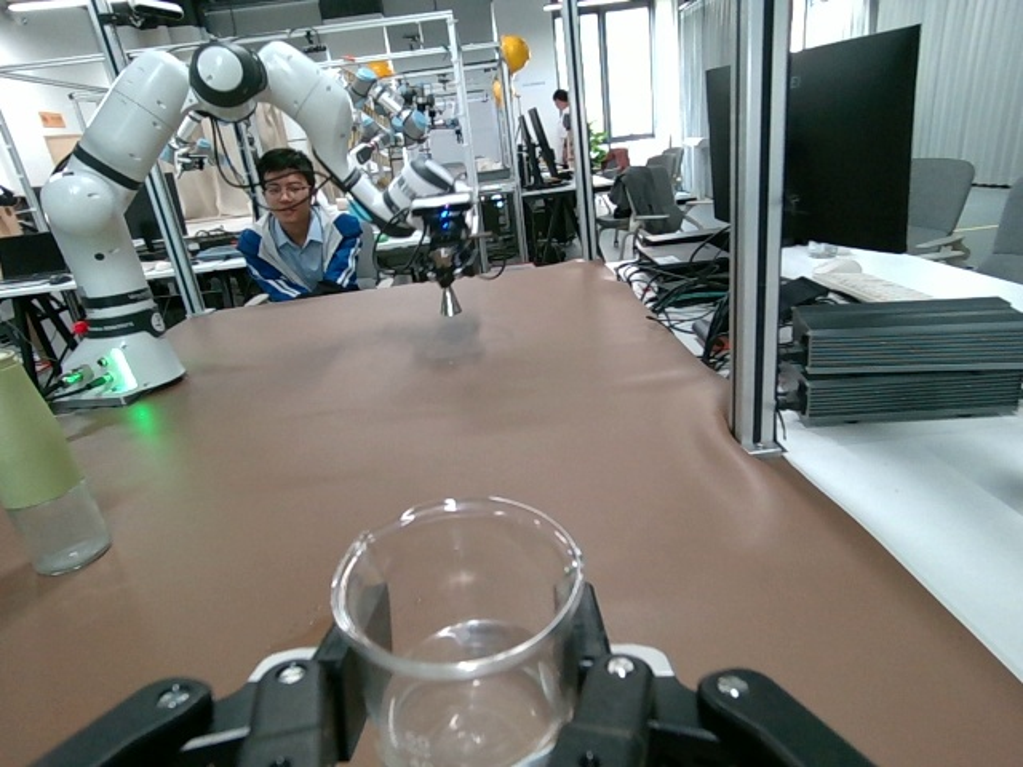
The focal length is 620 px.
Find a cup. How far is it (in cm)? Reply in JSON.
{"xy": [473, 579], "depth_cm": 15.9}
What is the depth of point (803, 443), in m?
0.727
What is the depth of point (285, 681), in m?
0.112
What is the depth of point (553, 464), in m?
0.734
